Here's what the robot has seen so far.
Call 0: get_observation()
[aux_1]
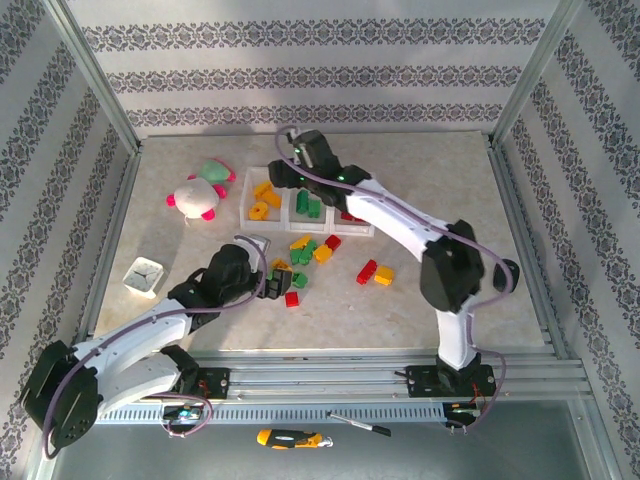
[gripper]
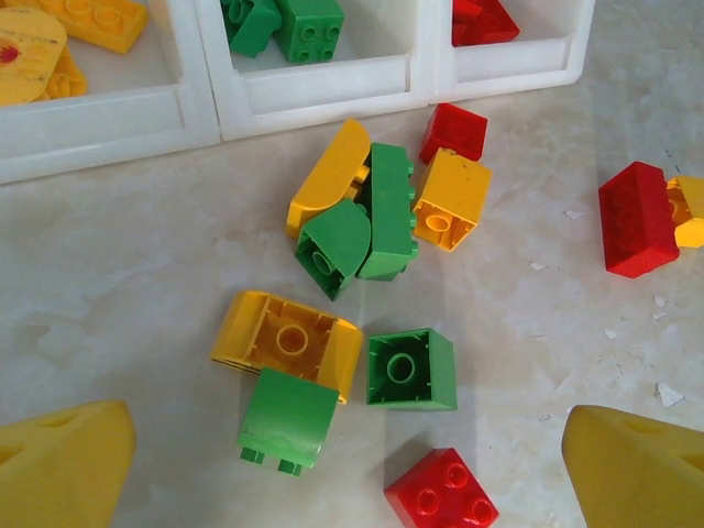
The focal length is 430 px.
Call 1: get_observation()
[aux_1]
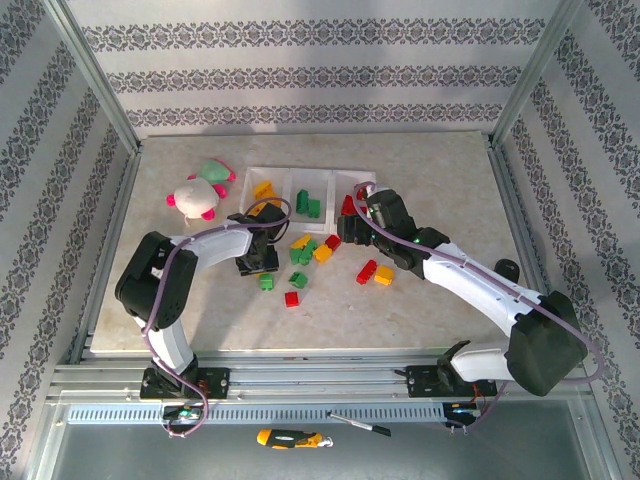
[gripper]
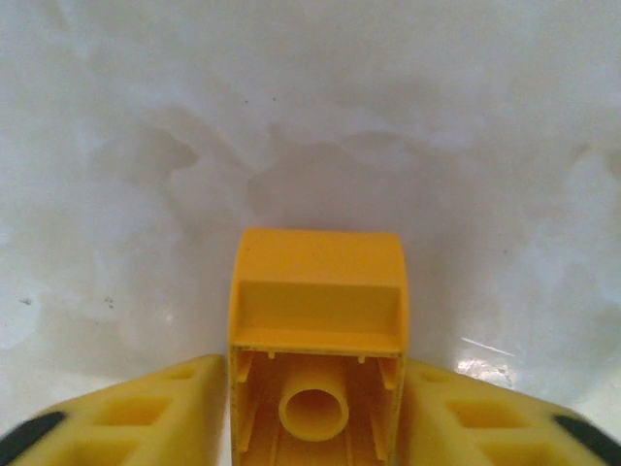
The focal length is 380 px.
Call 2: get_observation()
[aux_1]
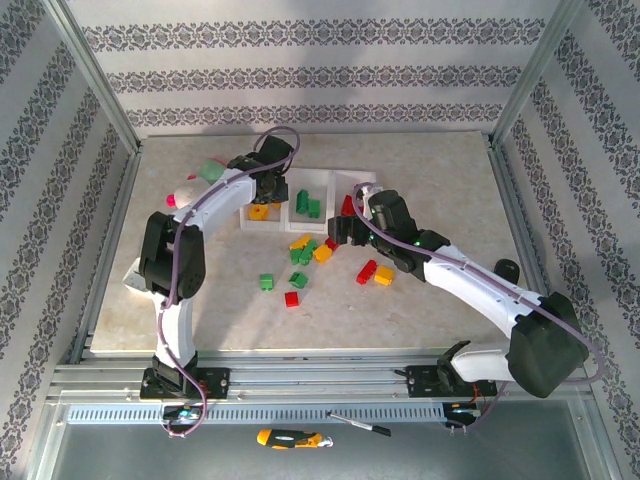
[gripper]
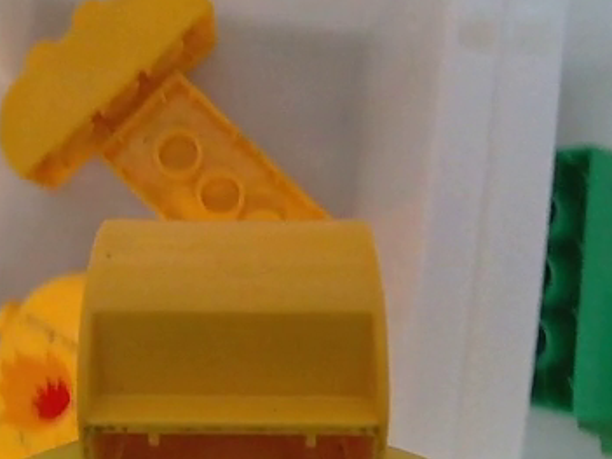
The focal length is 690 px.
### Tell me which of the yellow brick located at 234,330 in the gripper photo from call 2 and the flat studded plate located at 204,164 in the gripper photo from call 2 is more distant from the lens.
The flat studded plate.

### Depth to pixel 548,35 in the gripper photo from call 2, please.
5.0in.

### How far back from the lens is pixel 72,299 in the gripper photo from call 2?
6.2in.

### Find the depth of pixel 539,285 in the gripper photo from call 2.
4.9in.

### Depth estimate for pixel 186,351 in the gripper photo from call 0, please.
7.6in.

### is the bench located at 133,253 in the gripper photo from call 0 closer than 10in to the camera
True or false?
True.

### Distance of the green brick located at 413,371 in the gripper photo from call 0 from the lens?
7.3in.

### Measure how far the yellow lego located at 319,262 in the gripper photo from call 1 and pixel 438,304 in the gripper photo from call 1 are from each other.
1.4in.

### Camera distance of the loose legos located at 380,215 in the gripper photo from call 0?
8.1in.

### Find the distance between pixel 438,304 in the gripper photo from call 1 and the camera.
3.5in.

